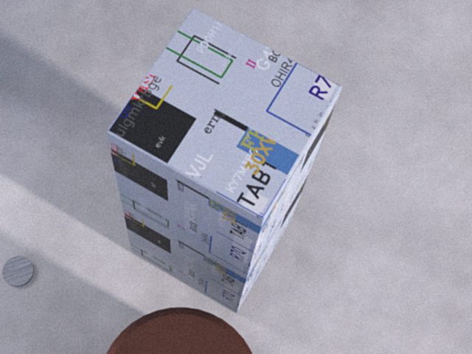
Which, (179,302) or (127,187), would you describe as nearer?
(127,187)

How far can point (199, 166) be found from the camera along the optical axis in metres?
0.349

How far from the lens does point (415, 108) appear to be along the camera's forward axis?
57.0 cm

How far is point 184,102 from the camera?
14.10 inches

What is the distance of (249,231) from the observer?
36.6 centimetres

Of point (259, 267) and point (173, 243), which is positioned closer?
point (173, 243)

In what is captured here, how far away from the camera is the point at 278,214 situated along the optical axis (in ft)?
1.344

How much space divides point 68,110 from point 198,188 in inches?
9.01

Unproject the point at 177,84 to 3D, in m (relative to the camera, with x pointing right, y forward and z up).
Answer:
(-0.024, 0.361, 0.038)

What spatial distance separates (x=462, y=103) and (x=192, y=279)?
0.217 m

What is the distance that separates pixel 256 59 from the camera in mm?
367

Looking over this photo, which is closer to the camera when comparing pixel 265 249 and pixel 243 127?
pixel 243 127

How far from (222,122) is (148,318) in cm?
10.6

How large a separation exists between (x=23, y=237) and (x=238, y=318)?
13.8 cm

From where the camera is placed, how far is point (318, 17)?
590 mm

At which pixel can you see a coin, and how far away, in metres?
[18, 271], 0.517 metres

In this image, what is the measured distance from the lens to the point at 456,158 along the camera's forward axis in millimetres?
560

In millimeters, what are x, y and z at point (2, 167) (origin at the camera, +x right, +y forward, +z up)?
(-144, 541, 6)
